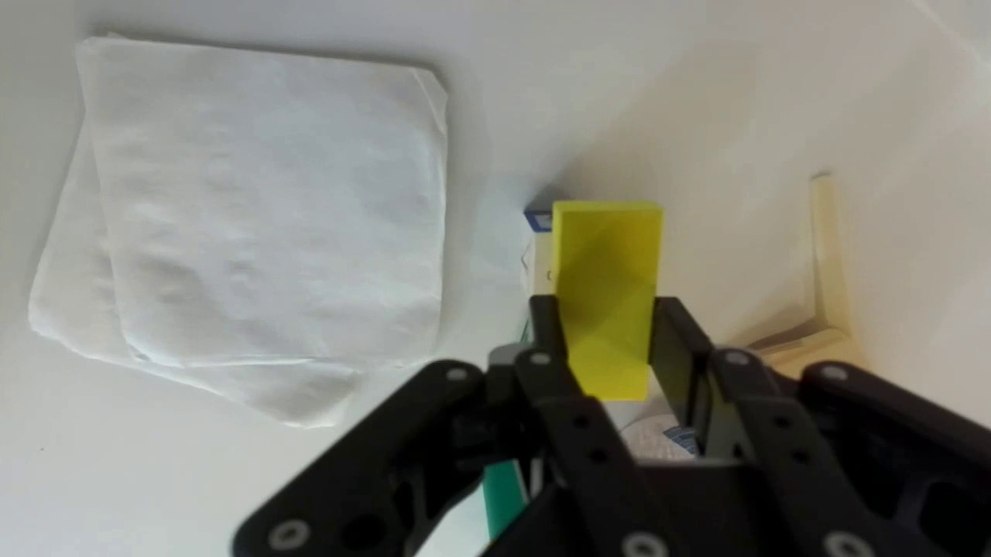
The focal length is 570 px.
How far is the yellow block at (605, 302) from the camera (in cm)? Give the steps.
Real size: about 6.0 cm
Edge pixels: (605, 399), (607, 202)
Apparent size = sqrt((607 - 605)^2 + (399 - 202)^2) = 197 px
Distance = focal length * real size / apparent size = 570 * 6.0 / 197 = 17.4 cm
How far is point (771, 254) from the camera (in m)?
0.26
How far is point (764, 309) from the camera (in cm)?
26.6
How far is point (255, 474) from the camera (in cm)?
26.3
